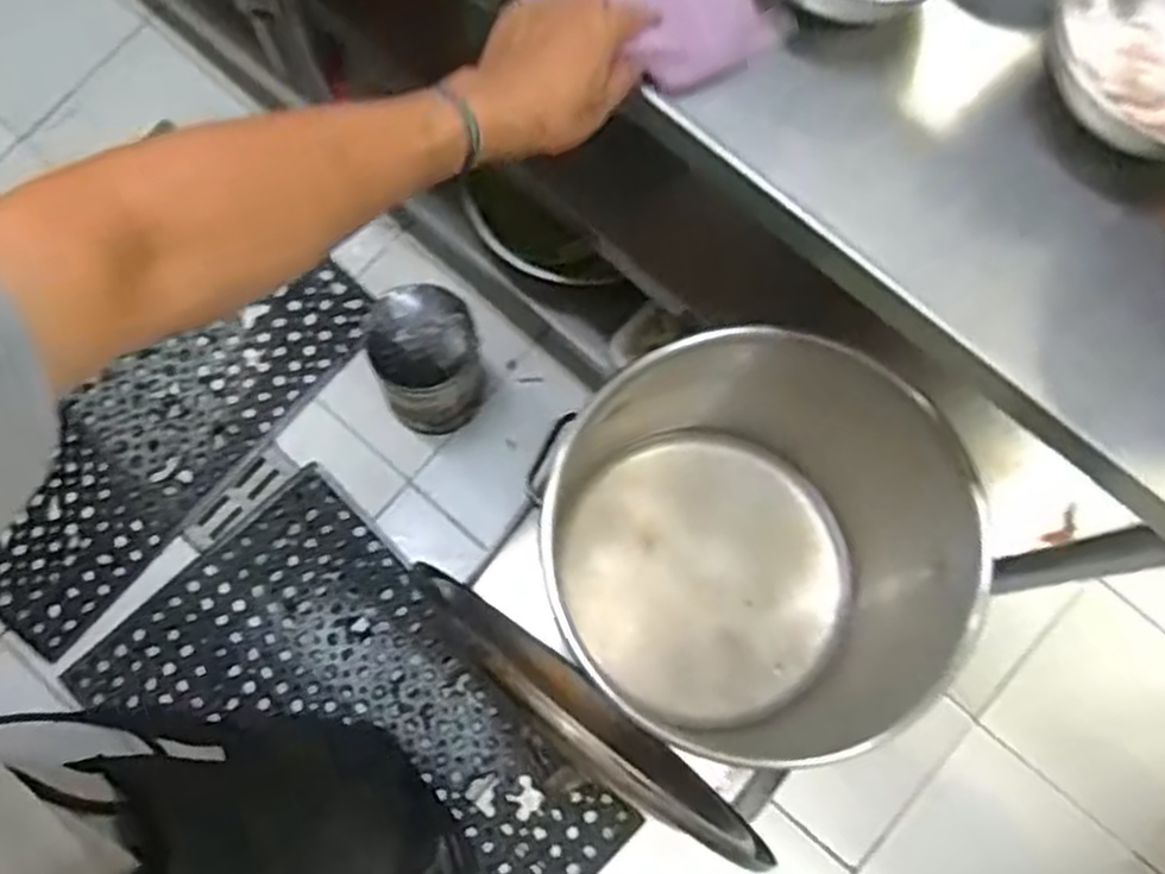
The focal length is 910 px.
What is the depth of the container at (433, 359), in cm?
134.5
